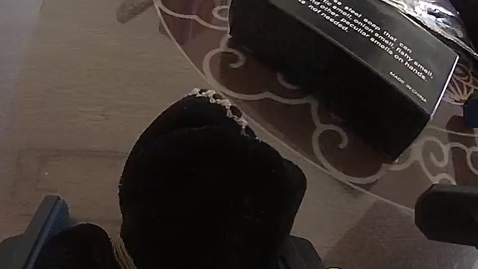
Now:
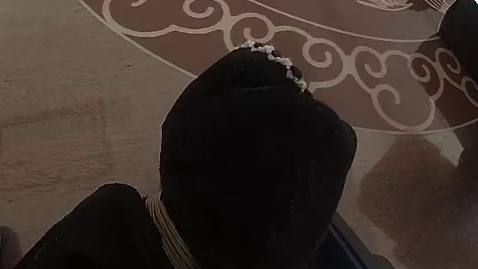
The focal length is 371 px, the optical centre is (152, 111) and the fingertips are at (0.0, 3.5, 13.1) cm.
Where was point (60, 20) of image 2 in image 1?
[166, 65]
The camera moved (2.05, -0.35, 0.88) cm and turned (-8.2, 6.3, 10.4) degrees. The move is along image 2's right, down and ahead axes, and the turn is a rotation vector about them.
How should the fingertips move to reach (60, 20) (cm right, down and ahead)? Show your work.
In image 1: (166, 65)
Lens distortion: too large to triangulate
Estimated depth ~ 15.9 cm
Right of the camera ~ -4.1 cm
Down from the camera ~ -4.1 cm
From the fingertips = (right, down, depth) - fingertips = (-4.1, -4.1, 15.9) - (0.0, 3.5, 13.1) = (-4.1, -7.6, 2.8) cm
If I closed now, would that point be between the fingertips? no
